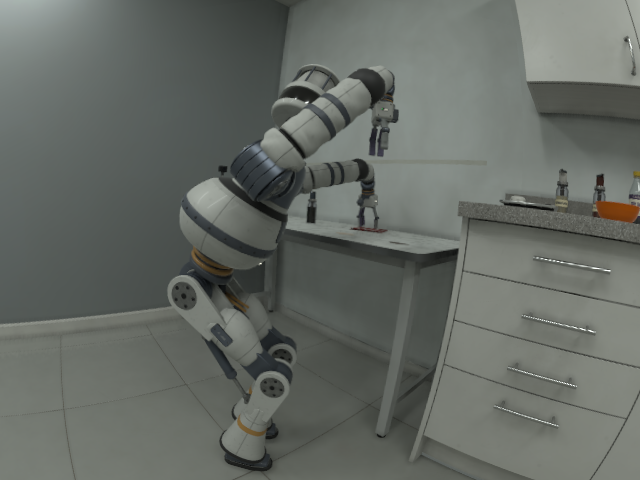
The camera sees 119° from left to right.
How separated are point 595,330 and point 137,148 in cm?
224.3

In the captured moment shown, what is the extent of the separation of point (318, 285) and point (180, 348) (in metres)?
0.965

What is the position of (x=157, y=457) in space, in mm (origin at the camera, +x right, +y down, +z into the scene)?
(-556, 744, 770)

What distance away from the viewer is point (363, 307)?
1761 mm

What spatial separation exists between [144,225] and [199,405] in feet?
3.842

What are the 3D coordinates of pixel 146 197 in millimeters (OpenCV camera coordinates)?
(-1089, -267, 1718)

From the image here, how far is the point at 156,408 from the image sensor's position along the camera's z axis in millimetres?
1028

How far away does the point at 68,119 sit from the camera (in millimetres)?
1270

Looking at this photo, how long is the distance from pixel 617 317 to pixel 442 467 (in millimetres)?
776

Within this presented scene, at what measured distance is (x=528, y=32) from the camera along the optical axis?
0.739 m

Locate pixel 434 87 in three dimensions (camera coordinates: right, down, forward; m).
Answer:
(0.583, -0.776, 1.368)

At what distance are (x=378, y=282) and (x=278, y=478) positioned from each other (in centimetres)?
113.9

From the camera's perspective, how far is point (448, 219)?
1375 mm

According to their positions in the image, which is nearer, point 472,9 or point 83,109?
point 472,9

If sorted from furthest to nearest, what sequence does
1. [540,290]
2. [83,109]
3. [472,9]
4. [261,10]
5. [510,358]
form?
[261,10]
[83,109]
[472,9]
[510,358]
[540,290]

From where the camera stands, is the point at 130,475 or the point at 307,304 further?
the point at 307,304

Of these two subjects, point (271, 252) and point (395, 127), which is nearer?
point (271, 252)

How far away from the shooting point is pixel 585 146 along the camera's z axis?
0.885 m

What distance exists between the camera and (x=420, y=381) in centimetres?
117.3

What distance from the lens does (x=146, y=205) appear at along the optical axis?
172.6cm

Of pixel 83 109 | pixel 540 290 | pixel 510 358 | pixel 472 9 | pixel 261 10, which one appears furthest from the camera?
pixel 261 10

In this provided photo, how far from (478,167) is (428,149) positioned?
0.280 meters

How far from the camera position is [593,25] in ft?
1.826
